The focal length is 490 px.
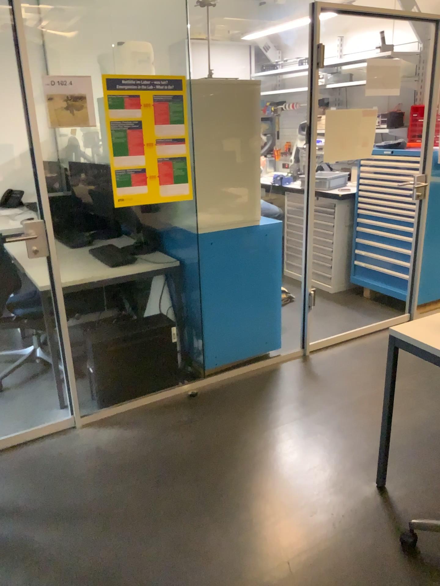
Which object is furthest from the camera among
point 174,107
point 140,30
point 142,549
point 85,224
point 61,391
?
point 85,224

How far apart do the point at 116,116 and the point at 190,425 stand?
1.57 m

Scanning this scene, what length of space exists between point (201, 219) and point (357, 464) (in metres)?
1.47

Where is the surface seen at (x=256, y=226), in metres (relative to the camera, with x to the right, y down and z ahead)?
(0.22, -0.36, 2.92)

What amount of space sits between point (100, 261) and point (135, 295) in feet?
3.62

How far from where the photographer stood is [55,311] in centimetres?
246

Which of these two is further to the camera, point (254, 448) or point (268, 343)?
point (268, 343)

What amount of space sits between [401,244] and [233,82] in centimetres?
197

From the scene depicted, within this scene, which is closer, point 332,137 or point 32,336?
point 332,137

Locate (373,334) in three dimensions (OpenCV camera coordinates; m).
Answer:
(1.11, 0.34, 3.51)

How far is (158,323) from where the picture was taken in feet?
9.16

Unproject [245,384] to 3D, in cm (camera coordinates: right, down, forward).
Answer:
(16, 59, 294)

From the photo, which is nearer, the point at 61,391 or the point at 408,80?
the point at 61,391

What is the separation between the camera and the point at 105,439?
2461 millimetres

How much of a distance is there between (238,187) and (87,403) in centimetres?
148

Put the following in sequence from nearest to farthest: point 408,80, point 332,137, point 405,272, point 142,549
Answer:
point 142,549
point 332,137
point 405,272
point 408,80

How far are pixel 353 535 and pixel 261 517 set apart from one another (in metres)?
0.35

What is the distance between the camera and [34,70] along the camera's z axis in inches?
81.5

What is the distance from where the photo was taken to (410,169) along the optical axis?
144 inches

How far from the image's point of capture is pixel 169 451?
2.36 meters

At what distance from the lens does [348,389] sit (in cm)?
285

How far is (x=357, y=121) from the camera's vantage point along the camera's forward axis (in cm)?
306

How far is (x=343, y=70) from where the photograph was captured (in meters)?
4.37
